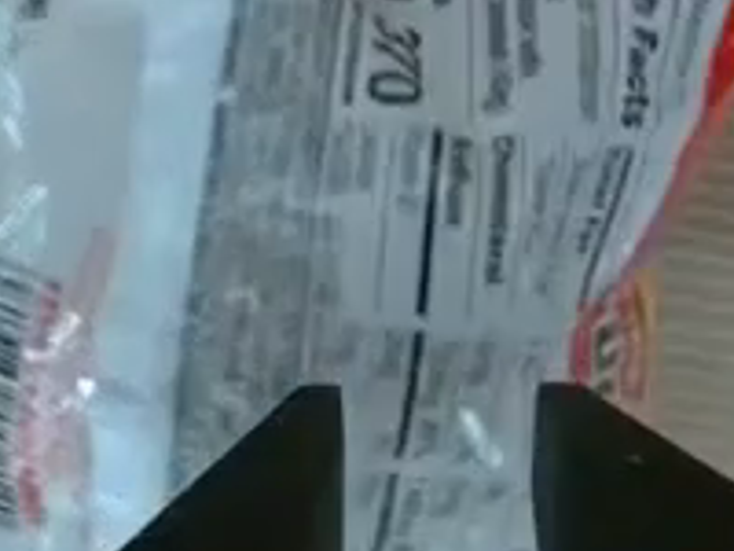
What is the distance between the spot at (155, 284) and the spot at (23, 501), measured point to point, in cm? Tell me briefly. About 3.2 cm.
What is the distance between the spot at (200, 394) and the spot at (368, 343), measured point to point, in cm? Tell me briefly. About 2.0 cm.
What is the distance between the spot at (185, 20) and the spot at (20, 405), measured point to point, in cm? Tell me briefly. About 4.9 cm.
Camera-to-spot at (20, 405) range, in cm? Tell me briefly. 13.8 cm or so.
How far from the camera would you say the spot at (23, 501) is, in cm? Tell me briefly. Close to 14.0 cm.
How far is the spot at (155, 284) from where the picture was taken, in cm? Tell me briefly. Somewhere near 13.2 cm.
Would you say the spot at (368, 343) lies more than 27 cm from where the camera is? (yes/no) No.
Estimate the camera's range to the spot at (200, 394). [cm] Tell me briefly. The depth is 13.4 cm.
